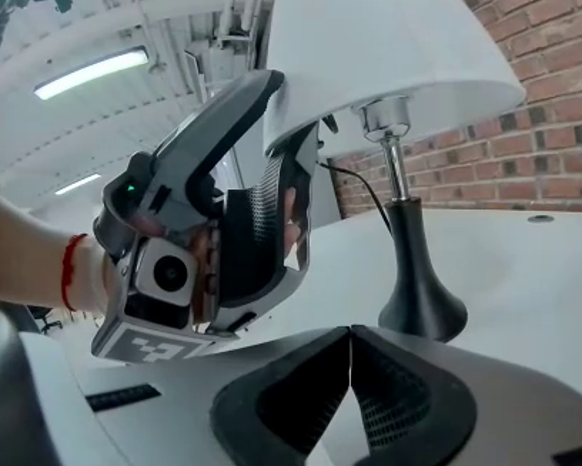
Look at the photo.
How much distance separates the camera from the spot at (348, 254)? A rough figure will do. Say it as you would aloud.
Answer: Fifty centimetres.
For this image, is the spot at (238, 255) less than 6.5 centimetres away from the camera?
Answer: Nope.
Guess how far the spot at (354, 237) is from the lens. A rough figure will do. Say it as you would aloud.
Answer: Sixty-two centimetres.
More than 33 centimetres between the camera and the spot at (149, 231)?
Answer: Nope.
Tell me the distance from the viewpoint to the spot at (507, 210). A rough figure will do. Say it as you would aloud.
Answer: Thirty-eight centimetres.
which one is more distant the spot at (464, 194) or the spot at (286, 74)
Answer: The spot at (464, 194).
